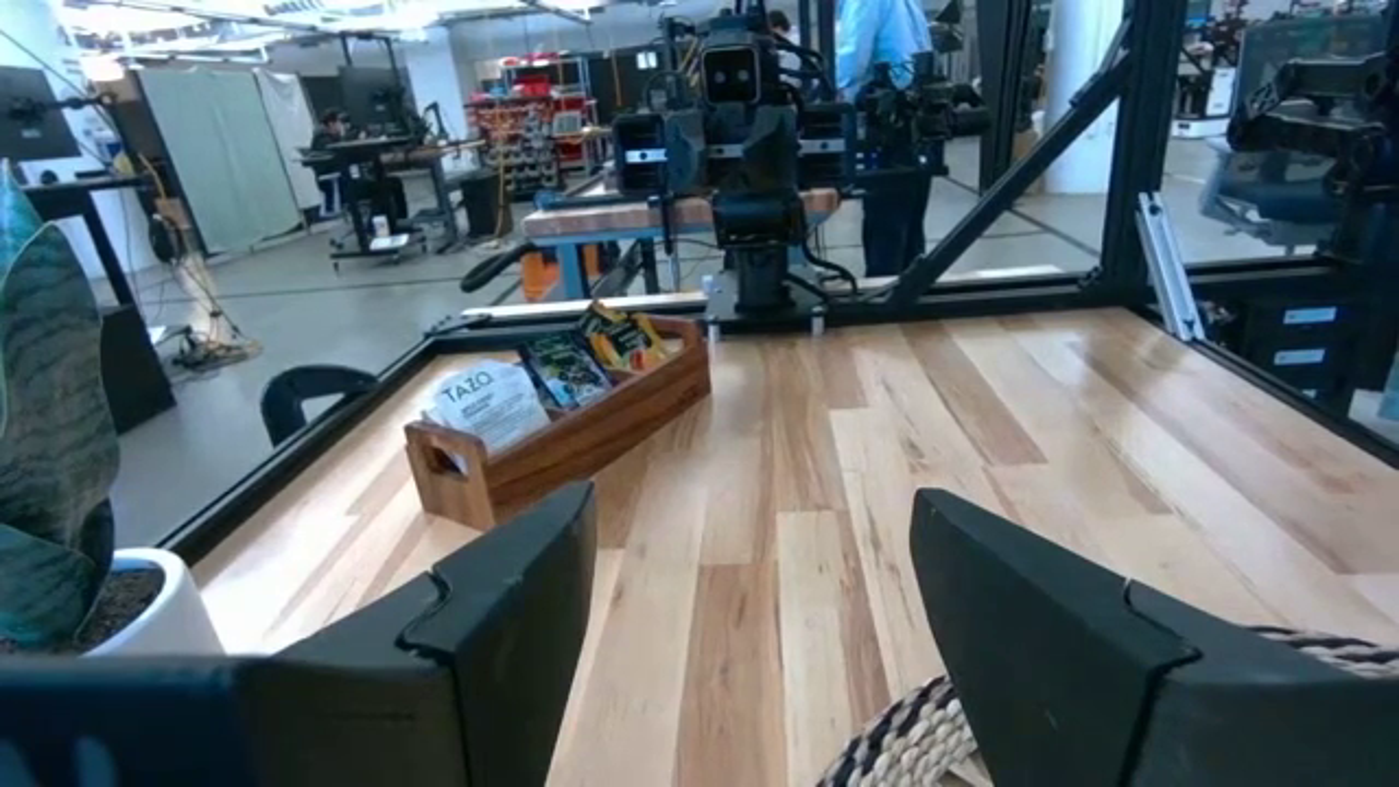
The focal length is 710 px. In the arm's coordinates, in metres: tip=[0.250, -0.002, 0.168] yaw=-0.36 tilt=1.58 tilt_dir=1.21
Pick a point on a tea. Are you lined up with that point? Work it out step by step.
Tea: at (549, 379)
Where the gripper would land if lowered vertically: below the image
Gap right in the image: about -0.135 m
Gap up in the image: about 0.395 m
Image right, in the arm's axes = (cos(yaw), sin(yaw)) = (cos(-0.36), sin(-0.36)) = (0.936, -0.352)
Image up, in the arm's axes = (-sin(yaw), cos(yaw)) = (0.352, 0.936)
Move = gap right * image right + gap up * image up = -0.135 * (0.936, -0.352) + 0.395 * (0.352, 0.936) = (0.013, 0.417) m
New position = tip + move = (0.250, -0.002) + (0.013, 0.417) = (0.263, 0.415) m
Distance to move = sqrt(0.013^2 + 0.417^2) = 0.417 m
Lined up (within 0.02 m)? 0.417 >= 0.02, so no
